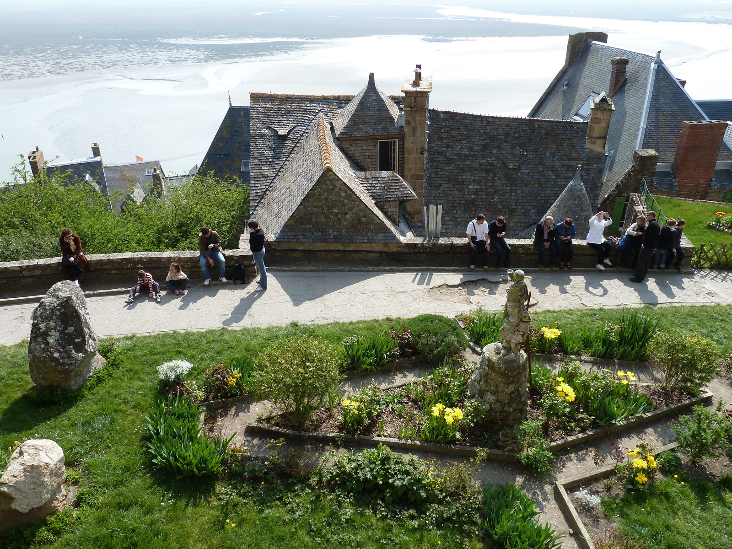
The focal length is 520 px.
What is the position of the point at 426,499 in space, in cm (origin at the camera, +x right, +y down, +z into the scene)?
(84, 314, 731)

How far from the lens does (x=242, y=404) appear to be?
8969 mm

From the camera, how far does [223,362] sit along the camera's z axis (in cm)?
955

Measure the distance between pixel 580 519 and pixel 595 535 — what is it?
0.82ft

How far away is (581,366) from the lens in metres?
10.1

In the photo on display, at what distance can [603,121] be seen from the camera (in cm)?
2047

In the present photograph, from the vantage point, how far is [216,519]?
693 centimetres

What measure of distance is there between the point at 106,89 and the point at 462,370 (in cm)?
7689

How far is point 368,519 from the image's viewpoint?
23.1ft

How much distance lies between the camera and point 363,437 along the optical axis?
817cm

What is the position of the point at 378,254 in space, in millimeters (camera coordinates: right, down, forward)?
(325, -533, 14070)

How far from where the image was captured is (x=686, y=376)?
362 inches

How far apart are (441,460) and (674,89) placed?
91.5 ft

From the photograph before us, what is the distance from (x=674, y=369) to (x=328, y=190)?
29.6 ft

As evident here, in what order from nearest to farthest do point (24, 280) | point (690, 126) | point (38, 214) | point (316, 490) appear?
point (316, 490), point (24, 280), point (38, 214), point (690, 126)

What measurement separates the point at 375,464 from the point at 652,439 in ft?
15.2

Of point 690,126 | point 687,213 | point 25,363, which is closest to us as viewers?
point 25,363

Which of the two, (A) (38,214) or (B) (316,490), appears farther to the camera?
(A) (38,214)

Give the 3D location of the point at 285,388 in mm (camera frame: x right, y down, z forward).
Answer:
(-1208, 1707, 7852)

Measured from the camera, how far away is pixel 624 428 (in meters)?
8.69

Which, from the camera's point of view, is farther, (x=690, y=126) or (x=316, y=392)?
(x=690, y=126)

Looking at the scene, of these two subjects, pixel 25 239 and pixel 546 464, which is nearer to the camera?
pixel 546 464

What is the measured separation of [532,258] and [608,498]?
760cm
